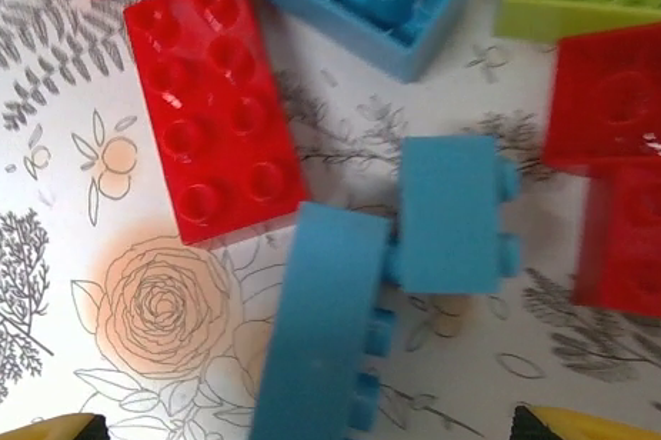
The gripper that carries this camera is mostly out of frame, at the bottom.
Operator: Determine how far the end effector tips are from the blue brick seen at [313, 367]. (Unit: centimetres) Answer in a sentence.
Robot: The distance from the fingertips to the blue brick seen at [313, 367] is 2.0 centimetres.
